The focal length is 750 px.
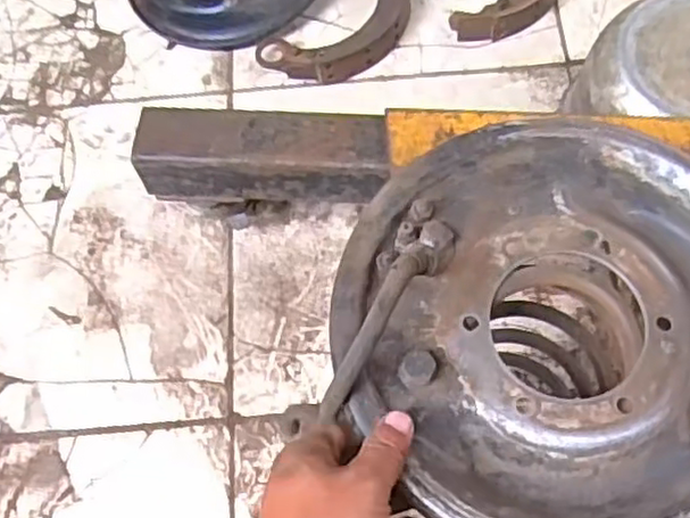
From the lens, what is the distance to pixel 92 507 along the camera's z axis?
2.340 ft

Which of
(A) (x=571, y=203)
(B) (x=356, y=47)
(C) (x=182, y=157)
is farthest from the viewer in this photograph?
(B) (x=356, y=47)

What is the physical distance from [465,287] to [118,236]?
19.93 inches

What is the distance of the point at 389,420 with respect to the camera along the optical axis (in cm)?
40.1

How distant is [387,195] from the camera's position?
0.470 m

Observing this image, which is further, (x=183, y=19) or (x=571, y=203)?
(x=183, y=19)

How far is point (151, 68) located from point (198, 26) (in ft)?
0.248

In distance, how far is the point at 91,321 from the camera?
795 millimetres

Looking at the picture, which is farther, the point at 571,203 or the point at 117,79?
the point at 117,79

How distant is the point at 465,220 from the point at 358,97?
0.469m

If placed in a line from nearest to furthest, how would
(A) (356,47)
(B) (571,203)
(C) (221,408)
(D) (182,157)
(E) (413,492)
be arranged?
(E) (413,492) < (B) (571,203) < (D) (182,157) < (C) (221,408) < (A) (356,47)

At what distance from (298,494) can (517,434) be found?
14.2cm

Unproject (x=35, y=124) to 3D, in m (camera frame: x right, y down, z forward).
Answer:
(-0.366, -0.157, 0.915)

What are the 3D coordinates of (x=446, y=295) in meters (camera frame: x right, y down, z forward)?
(0.061, 0.022, 0.449)

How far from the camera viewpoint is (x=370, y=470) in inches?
14.24

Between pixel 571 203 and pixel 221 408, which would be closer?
pixel 571 203

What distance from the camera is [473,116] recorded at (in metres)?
0.675

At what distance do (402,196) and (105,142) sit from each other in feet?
1.769

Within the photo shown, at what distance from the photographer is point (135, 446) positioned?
29.06 inches

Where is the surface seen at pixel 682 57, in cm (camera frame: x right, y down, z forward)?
(32.7, -19.4, 73.9)

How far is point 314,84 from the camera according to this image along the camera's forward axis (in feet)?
2.954

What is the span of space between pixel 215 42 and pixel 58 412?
1.534 feet

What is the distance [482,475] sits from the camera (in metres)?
0.426
